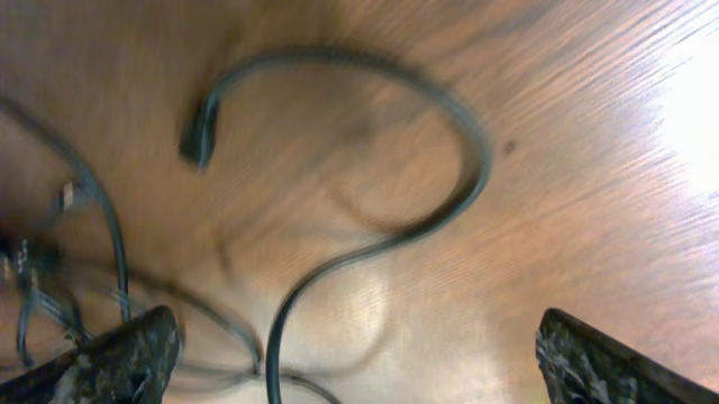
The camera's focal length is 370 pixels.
> Which of these is closer to the viewer: the surface at (124, 244) or the surface at (690, 297)? Answer in a sentence.
The nearer to the camera, of the surface at (124, 244) and the surface at (690, 297), is the surface at (690, 297).
> Which of these is closer to the viewer: the surface at (109, 149) or the surface at (509, 149)? Answer in a sentence.
The nearer to the camera, of the surface at (109, 149) and the surface at (509, 149), is the surface at (509, 149).
> Which of these is closer to the viewer: the surface at (418, 382) or the surface at (520, 48)? Answer in a sentence.
The nearer to the camera, of the surface at (418, 382) and the surface at (520, 48), is the surface at (520, 48).
> does the surface at (23, 237) sit further than 10 cm away from the lens
yes
> What is the Euclidean distance between the surface at (520, 48) and the surface at (690, 297)? Report lengths in cm. Answer in a sentence.
The distance of the surface at (520, 48) from the surface at (690, 297) is about 14.8 cm.
> If you stretched a string from the surface at (509, 149) straight to the surface at (418, 382), how long would it be? Report lengths in cm. Answer in a sentence.
The distance separating the surface at (509, 149) and the surface at (418, 382) is roughly 19.4 cm.
